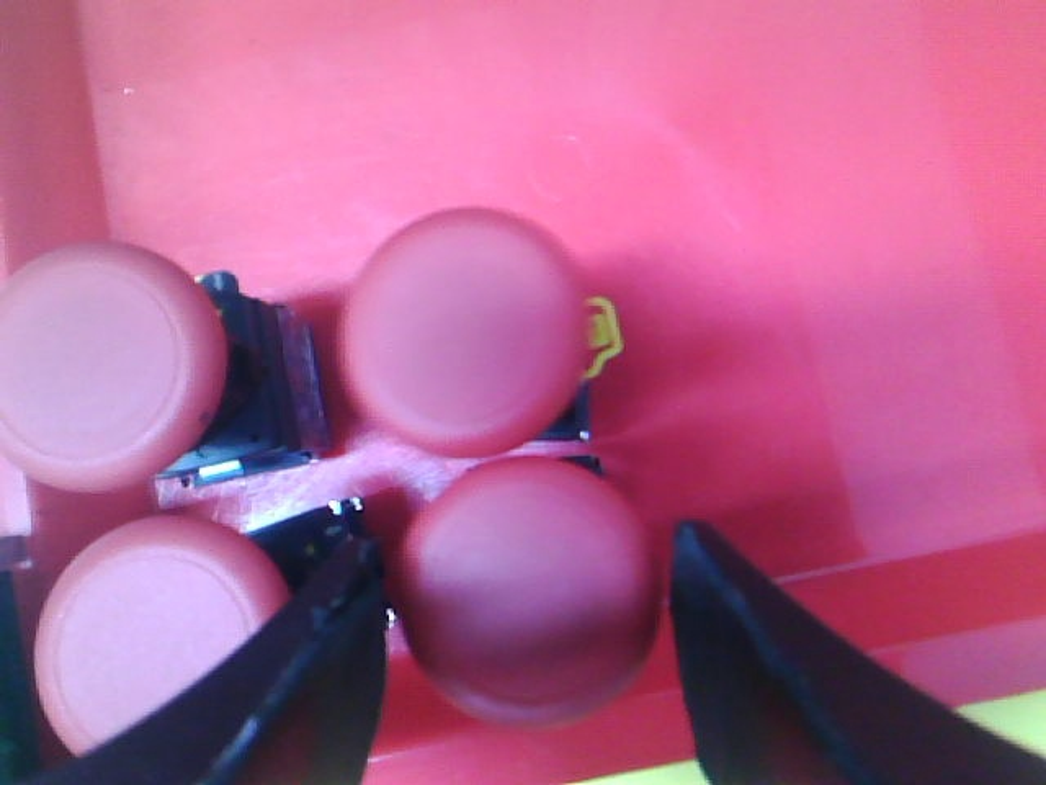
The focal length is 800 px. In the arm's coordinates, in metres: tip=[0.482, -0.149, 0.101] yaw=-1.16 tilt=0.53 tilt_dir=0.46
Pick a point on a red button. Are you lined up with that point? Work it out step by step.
Red button: at (533, 589)
Where the gripper would land: (538, 594)
Error right in the image ≈ -0.001 m
Error up in the image ≈ 0.001 m
Image right, in the arm's axes = (cos(yaw), sin(yaw)) = (cos(-1.16), sin(-1.16)) = (0.399, -0.917)
Image up, in the arm's axes = (-sin(yaw), cos(yaw)) = (0.917, 0.399)
Move = error right × image right + error up × image up = -0.001 × (0.399, -0.917) + 0.001 × (0.917, 0.399) = (0.001, 0.001) m
Target = tip + move = (0.482, -0.149) + (0.001, 0.001) = (0.483, -0.148) m
Length of the move = √(0.001² + 0.001²) = 0.001 m
Lined up (within 0.02 m)? 0.001 < 0.02, so yes
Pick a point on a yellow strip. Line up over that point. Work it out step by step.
Yellow strip: at (1023, 720)
Where the gripper would land: (538, 594)
Error right in the image ≈ 0.109 m
Error up in the image ≈ -0.039 m
Image right, in the arm's axes = (cos(yaw), sin(yaw)) = (cos(-1.16), sin(-1.16)) = (0.399, -0.917)
Image up, in the arm's axes = (-sin(yaw), cos(yaw)) = (0.917, 0.399)
Move = error right × image right + error up × image up = 0.109 × (0.399, -0.917) + (-0.039) × (0.917, 0.399) = (0.008, -0.116) m
Target = tip + move = (0.482, -0.149) + (0.008, -0.116) = (0.490, -0.265) m
Length of the move = √(0.008² + (-0.116)²) = 0.116 m
Lined up before the move (within 0.02 m)? 0.116 ≥ 0.02, so no
